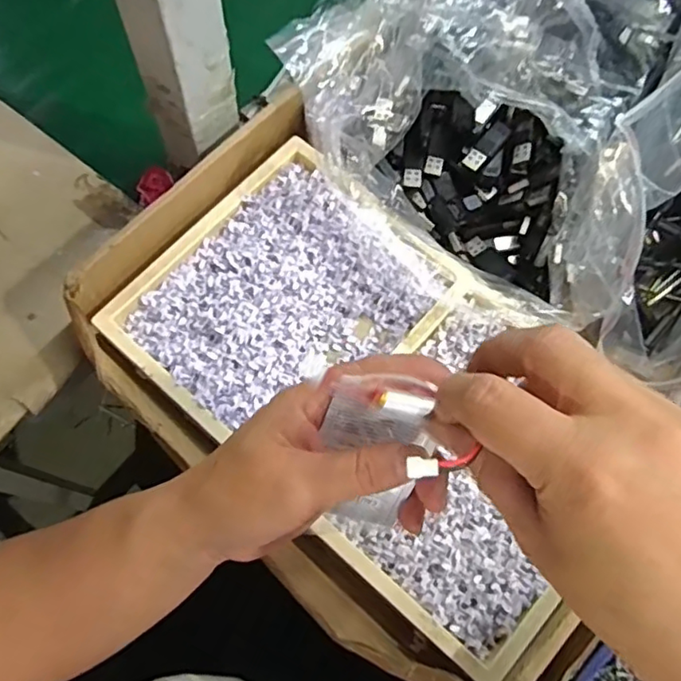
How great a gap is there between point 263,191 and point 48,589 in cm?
28.2

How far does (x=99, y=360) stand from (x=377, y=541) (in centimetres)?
20.1

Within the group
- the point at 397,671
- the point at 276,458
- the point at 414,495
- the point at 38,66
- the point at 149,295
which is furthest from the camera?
the point at 38,66

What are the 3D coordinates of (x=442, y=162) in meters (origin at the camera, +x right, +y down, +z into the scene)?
(0.073, -0.128, 0.449)

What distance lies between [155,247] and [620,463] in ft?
1.07

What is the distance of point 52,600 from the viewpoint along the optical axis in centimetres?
26.7

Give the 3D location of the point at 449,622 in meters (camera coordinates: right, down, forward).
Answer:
(0.061, 0.159, 0.337)

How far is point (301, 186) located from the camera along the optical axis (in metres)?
0.43

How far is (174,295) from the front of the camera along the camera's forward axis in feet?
1.32

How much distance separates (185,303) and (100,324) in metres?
0.06

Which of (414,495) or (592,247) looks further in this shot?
(592,247)

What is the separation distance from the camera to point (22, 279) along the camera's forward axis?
428 millimetres

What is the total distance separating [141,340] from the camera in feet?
1.28

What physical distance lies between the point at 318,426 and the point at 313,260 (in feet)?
0.56

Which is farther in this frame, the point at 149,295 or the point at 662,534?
the point at 149,295

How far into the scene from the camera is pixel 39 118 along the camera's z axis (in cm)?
49.7

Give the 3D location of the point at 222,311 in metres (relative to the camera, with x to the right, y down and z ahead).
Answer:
(-0.076, -0.019, 0.388)

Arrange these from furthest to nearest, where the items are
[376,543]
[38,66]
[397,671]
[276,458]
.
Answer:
[38,66], [376,543], [397,671], [276,458]

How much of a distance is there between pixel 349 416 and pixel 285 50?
10.87 inches

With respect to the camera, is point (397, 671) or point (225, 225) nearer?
point (397, 671)

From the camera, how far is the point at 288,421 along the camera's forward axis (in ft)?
0.83

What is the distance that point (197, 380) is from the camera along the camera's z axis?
0.38 meters

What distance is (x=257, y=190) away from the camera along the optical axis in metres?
0.43
